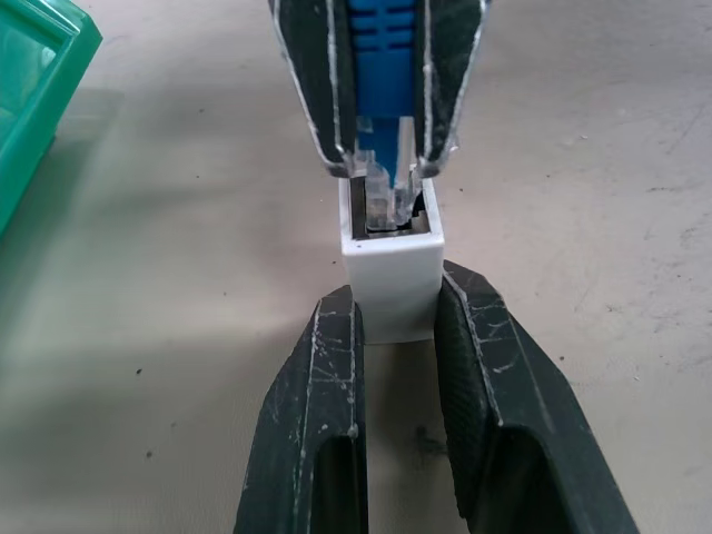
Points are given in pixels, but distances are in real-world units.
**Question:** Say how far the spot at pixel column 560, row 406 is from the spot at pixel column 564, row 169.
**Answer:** 8.3 centimeters.

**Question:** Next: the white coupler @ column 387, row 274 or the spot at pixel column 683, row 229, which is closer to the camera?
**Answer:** The white coupler @ column 387, row 274.

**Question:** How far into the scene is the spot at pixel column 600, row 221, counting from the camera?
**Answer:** 11.2 centimeters.

